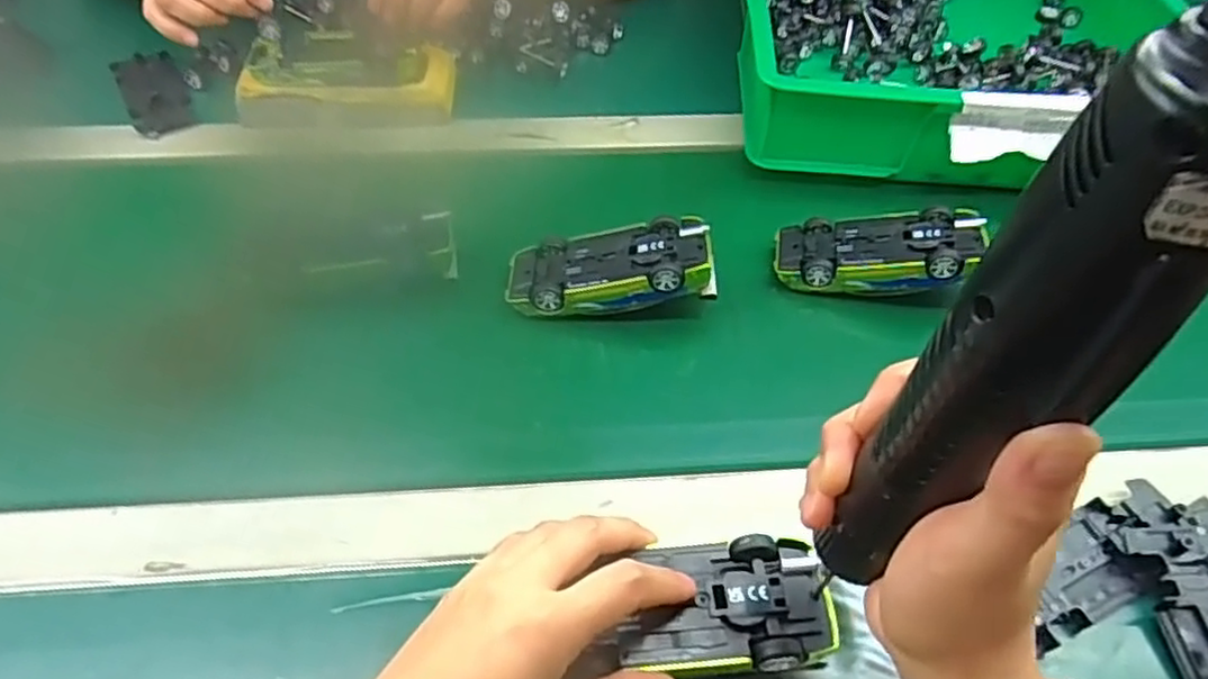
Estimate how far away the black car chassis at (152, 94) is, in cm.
63.2
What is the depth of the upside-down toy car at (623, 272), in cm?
49.2
